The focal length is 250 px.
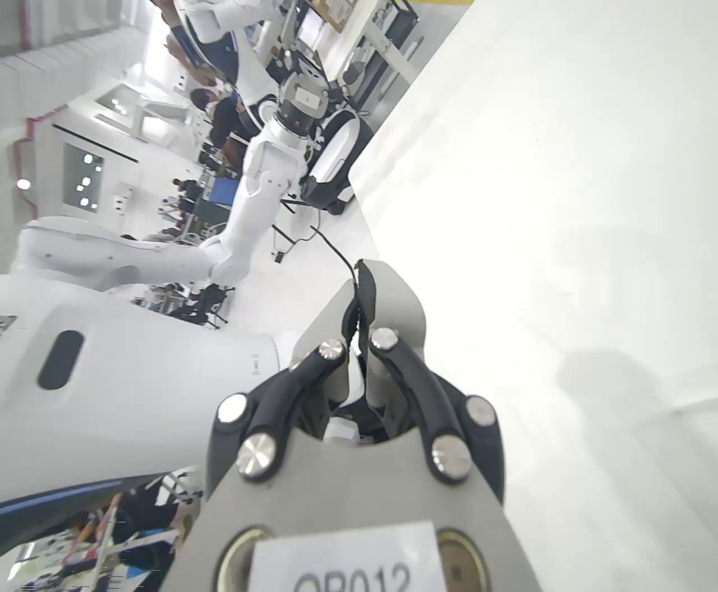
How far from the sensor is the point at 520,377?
26.1 centimetres

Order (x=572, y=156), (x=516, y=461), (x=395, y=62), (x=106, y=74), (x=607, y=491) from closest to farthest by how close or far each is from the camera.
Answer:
(x=607, y=491)
(x=516, y=461)
(x=572, y=156)
(x=395, y=62)
(x=106, y=74)

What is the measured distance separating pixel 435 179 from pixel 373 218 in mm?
171

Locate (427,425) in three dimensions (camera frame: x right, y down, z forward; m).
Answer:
(0.012, 0.037, 0.062)

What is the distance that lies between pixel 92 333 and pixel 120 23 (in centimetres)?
585.1

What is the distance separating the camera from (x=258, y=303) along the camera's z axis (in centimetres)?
251.3

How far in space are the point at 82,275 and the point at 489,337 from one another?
0.627 m

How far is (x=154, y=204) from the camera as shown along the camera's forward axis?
3.611 meters

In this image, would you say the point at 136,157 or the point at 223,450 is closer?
the point at 223,450

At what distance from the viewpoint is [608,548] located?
183 millimetres

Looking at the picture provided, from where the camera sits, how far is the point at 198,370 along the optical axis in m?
0.360

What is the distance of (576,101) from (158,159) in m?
4.969

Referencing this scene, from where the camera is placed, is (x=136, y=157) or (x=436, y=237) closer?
(x=436, y=237)

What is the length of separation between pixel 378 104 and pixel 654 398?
2307mm

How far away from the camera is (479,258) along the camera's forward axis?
33.9 centimetres

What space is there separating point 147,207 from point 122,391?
15.029ft

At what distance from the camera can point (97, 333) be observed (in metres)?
0.308

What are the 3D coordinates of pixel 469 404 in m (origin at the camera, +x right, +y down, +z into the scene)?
(0.026, 0.036, 0.071)

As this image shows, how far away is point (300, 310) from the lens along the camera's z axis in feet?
6.000

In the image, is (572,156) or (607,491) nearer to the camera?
(607,491)

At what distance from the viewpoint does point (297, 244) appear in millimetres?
2258

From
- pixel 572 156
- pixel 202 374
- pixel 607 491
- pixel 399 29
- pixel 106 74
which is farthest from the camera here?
pixel 106 74

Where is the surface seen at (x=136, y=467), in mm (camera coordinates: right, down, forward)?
(-287, 226, 295)
